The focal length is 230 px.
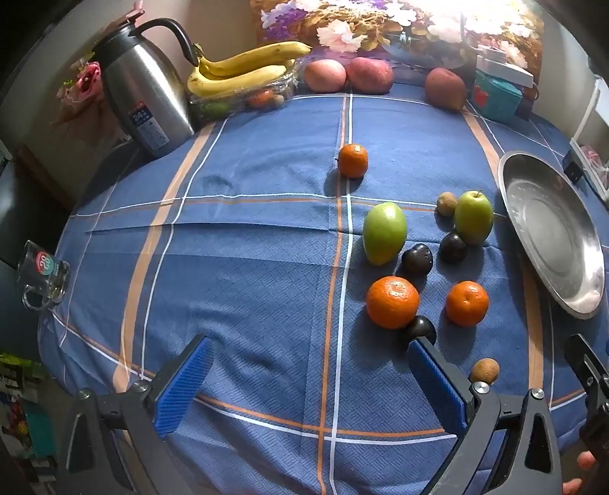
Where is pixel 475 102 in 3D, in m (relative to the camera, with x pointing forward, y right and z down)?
(0.271, 0.318, -0.314)

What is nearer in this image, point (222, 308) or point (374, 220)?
point (374, 220)

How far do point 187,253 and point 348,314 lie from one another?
0.573 feet

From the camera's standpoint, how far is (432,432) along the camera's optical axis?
0.131 m

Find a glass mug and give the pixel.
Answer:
(42, 276)

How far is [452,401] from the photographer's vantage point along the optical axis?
0.062 meters

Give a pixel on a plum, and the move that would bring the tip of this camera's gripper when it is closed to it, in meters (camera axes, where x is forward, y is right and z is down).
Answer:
[421,328], offset (0.021, 0.082, 0.009)

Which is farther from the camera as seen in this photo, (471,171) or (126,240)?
(126,240)

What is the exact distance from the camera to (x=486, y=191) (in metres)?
0.204

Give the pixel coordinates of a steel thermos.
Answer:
(147, 95)

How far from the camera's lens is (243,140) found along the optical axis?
287 millimetres

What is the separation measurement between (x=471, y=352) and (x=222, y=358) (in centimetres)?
21.3

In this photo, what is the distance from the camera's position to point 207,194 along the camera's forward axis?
254 mm

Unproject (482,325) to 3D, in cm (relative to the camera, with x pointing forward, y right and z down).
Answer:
(15.9, 15.3, 5.0)

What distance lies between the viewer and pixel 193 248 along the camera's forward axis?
22.7 centimetres

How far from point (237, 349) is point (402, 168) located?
0.250 m

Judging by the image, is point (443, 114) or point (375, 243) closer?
point (375, 243)

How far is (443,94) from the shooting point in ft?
0.799

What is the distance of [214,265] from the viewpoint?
0.215 meters

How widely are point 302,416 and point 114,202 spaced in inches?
17.10
